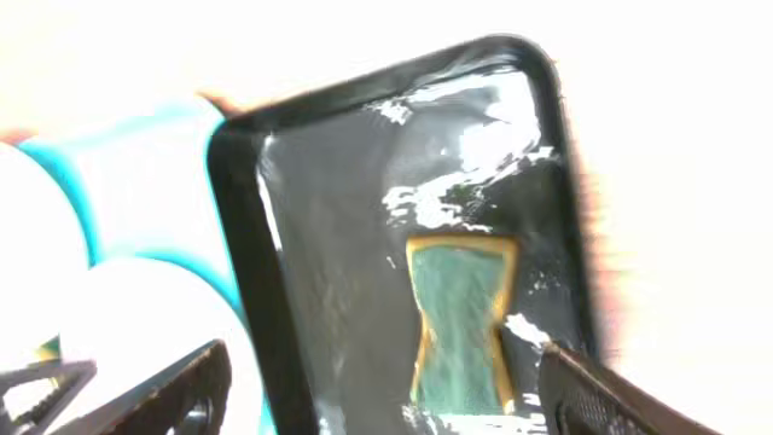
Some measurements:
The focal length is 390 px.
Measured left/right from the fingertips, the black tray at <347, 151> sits 2.2 cm to the left.
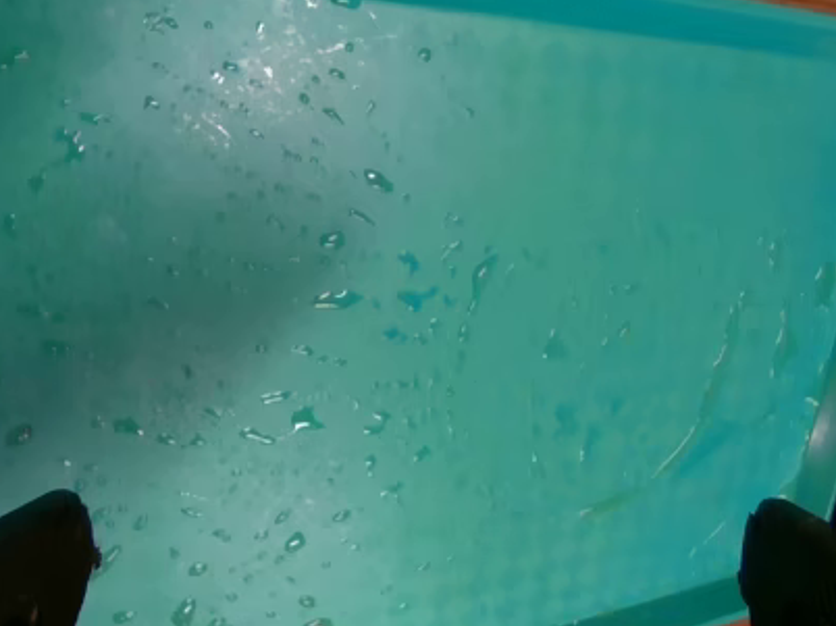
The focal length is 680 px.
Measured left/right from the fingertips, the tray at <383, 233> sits 1.1 cm to the left.
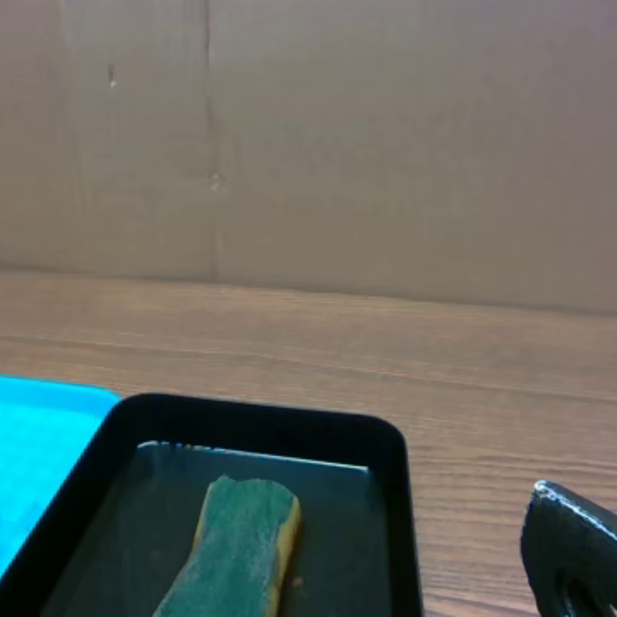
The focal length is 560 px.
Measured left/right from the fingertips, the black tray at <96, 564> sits 8.5 cm to the left.
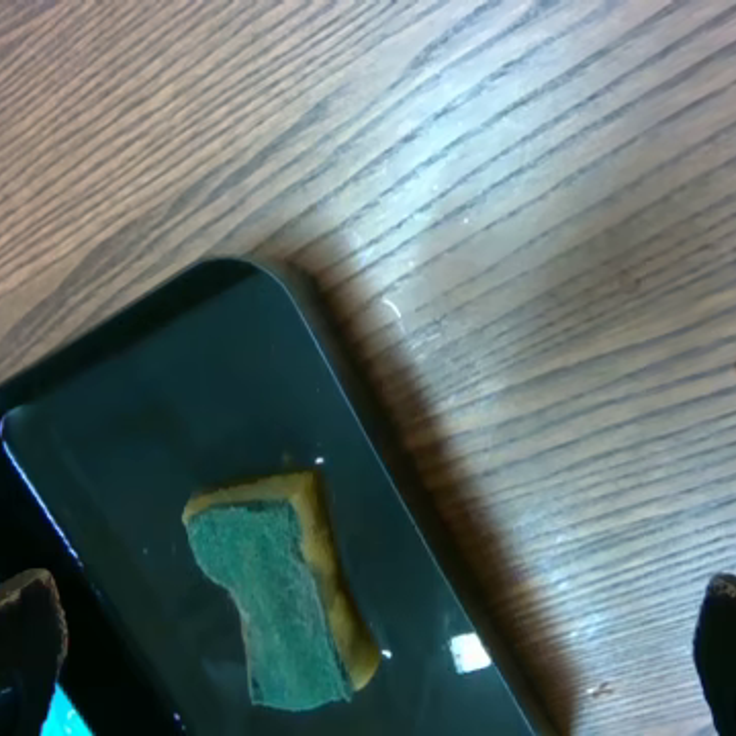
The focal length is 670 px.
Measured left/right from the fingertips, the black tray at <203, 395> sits 7.1 cm to the left.
